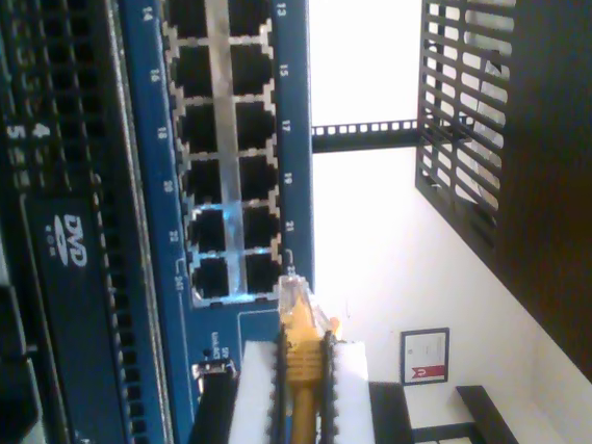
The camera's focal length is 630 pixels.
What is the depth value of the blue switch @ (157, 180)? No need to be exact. About 7 in.
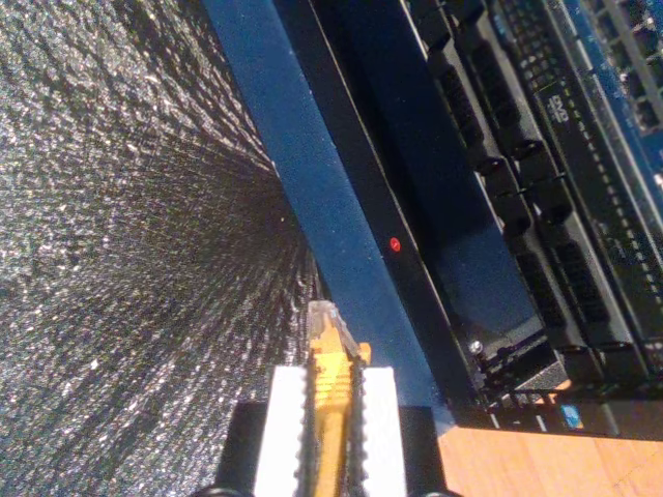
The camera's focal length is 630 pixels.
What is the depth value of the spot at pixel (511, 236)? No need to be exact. About 14 in.
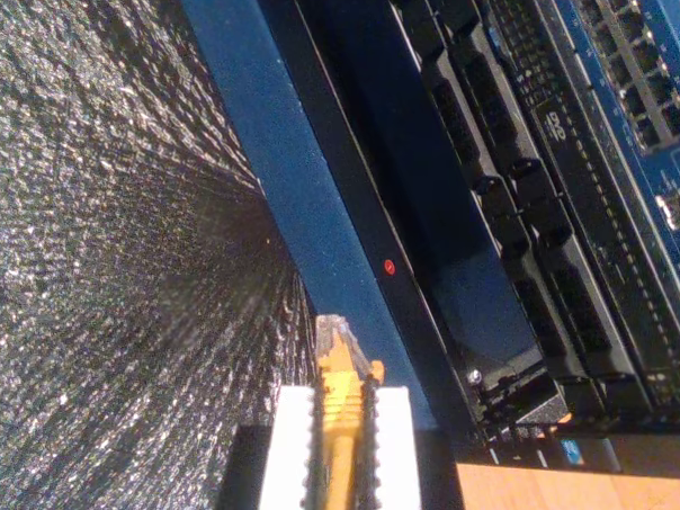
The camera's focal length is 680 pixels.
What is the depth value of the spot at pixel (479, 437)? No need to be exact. About 18 in.
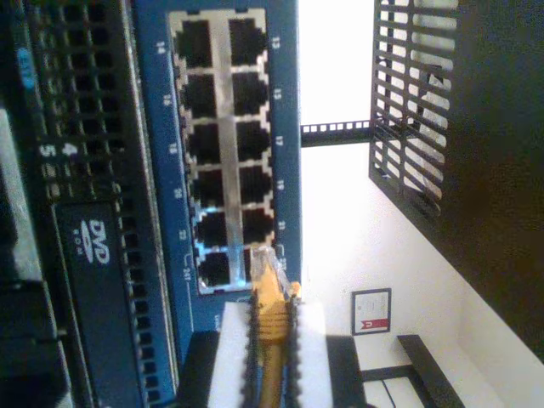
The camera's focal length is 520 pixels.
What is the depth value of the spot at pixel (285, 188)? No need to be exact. About 6 in.
